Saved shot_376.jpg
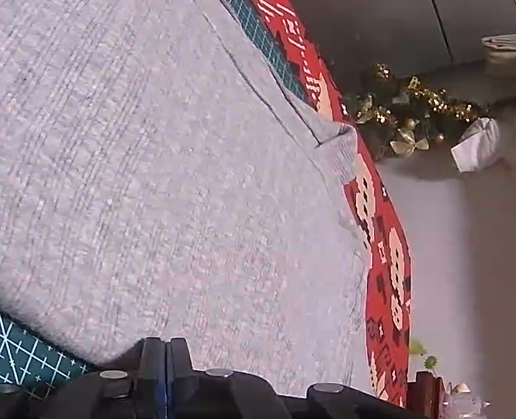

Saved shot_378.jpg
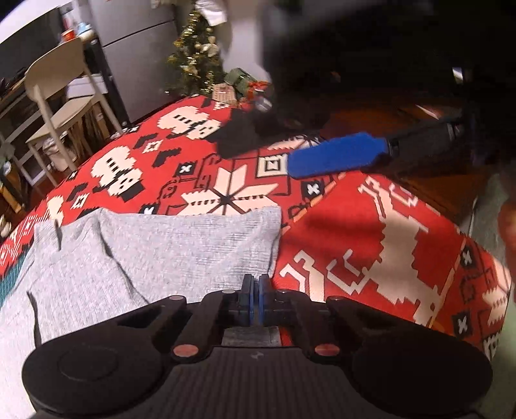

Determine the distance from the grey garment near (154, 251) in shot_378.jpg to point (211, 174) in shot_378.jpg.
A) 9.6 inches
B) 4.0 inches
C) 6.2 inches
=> B) 4.0 inches
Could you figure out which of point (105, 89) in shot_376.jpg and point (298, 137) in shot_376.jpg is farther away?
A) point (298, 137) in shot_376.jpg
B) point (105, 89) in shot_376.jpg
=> A) point (298, 137) in shot_376.jpg
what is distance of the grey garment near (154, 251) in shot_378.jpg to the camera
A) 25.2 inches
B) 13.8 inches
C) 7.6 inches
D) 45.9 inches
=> C) 7.6 inches
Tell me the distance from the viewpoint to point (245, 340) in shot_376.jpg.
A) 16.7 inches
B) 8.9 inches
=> B) 8.9 inches
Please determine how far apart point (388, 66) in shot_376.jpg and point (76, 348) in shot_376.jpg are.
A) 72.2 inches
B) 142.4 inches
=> A) 72.2 inches
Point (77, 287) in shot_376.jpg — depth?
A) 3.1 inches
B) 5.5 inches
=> B) 5.5 inches
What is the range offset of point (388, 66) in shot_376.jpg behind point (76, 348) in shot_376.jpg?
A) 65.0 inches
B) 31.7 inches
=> A) 65.0 inches
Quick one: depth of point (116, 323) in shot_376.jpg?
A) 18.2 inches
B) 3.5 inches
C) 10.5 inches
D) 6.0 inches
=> D) 6.0 inches
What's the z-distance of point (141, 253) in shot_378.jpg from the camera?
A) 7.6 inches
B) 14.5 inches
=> A) 7.6 inches
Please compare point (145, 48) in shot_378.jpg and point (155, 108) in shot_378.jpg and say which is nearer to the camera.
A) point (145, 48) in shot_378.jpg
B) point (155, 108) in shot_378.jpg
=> A) point (145, 48) in shot_378.jpg
